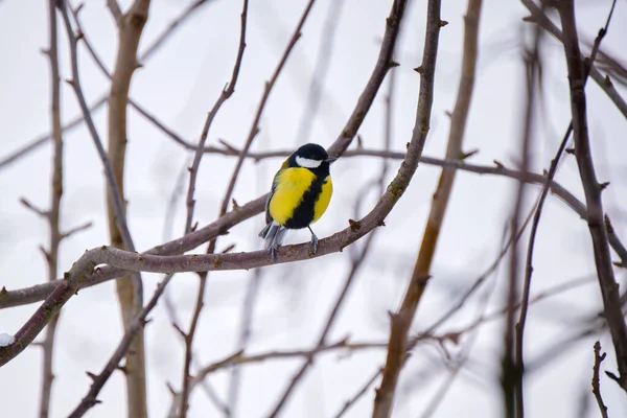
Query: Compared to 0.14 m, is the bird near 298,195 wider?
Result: No.
